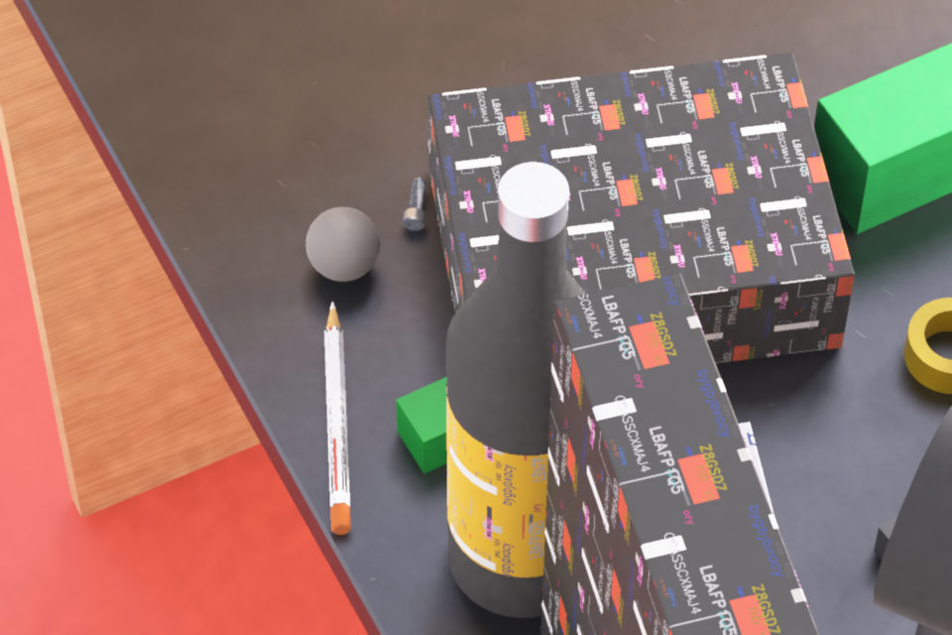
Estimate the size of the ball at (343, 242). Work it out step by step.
Real size ≈ 3.9 cm
Opposite edges: (316, 270), (368, 218)
Apparent size = √((368 − 316)² + (270 − 218)²) = 74 px
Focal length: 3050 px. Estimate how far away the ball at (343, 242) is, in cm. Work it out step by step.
Depth = focal length × real size / apparent size = 3050 × 3.9 / 74 = 160.7 cm
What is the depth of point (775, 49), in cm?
174.3
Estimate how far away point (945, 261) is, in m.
1.656
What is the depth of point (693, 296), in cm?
156.2
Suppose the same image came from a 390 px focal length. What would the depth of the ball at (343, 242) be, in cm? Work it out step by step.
Depth = focal length × real size / apparent size = 390 × 3.9 / 74 = 20.6 cm
